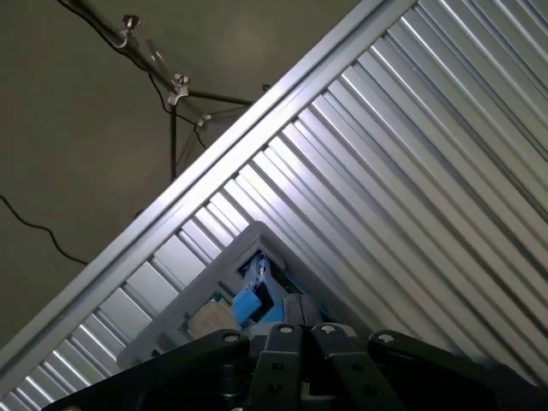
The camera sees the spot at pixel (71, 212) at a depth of 116.8 centimetres.
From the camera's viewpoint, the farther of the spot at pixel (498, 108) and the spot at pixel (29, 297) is the spot at pixel (29, 297).
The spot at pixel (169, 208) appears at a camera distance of 33.6 centimetres.
